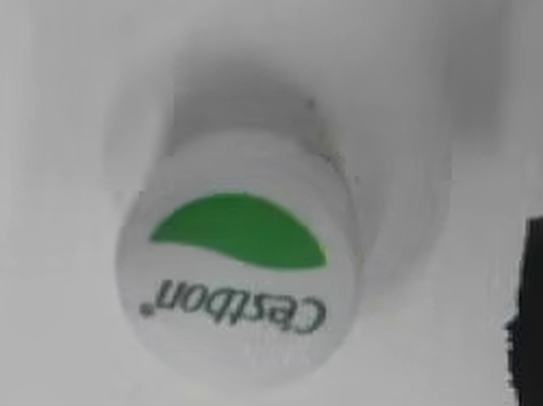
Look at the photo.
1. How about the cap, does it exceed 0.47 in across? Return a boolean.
True
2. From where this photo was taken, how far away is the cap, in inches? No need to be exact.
5
